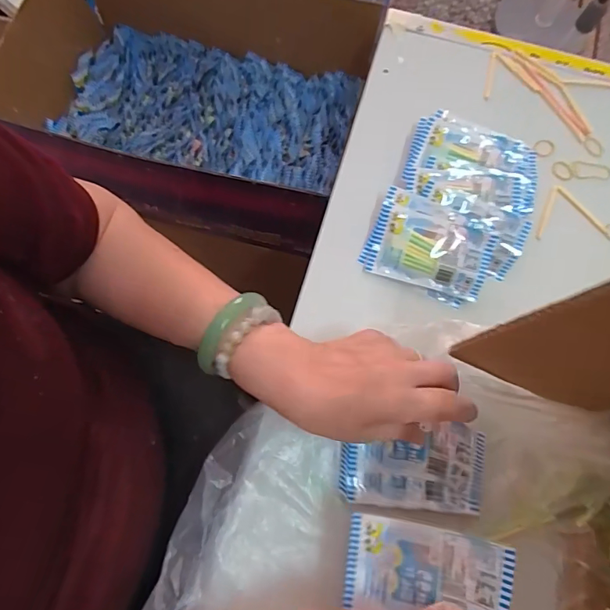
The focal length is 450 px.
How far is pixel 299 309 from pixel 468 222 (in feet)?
0.595

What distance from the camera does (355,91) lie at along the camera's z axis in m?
0.645

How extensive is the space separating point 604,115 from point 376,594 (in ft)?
1.781

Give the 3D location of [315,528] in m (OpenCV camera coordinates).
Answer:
(0.008, 0.178, 0.353)

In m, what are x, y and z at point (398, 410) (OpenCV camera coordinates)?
(0.064, 0.072, 0.308)

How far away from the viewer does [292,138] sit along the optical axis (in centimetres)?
65.0

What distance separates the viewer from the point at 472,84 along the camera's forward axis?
1.631 ft

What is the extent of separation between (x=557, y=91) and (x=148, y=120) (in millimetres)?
529

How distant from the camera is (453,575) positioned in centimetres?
29.6

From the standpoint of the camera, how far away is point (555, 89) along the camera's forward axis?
512mm

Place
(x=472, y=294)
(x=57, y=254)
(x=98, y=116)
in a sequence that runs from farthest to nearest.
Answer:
1. (x=98, y=116)
2. (x=472, y=294)
3. (x=57, y=254)

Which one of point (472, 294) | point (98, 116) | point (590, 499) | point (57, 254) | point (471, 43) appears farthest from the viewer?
point (98, 116)

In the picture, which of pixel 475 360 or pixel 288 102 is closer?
pixel 475 360

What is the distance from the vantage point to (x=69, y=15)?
23.68 inches

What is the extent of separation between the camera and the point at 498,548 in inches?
11.30

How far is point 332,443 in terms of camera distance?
0.374 meters

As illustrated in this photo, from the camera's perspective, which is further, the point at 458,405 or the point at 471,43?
the point at 471,43

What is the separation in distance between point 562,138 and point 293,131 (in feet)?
1.118

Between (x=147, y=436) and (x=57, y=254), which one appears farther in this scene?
(x=147, y=436)

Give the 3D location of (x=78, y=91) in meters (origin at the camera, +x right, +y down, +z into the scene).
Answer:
(-0.328, -0.309, 0.636)

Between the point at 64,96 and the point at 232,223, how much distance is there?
0.301m

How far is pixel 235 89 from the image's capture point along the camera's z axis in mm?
676

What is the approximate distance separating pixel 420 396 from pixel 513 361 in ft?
0.226
